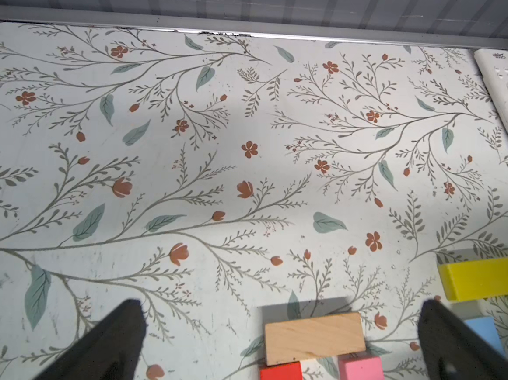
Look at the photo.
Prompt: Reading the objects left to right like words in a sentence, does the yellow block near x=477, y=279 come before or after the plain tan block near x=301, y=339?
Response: after

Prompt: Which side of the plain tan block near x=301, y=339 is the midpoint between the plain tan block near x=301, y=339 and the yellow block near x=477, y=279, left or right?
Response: right

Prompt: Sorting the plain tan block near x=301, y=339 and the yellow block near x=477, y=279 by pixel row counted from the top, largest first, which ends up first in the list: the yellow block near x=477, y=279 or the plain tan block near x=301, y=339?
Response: the plain tan block

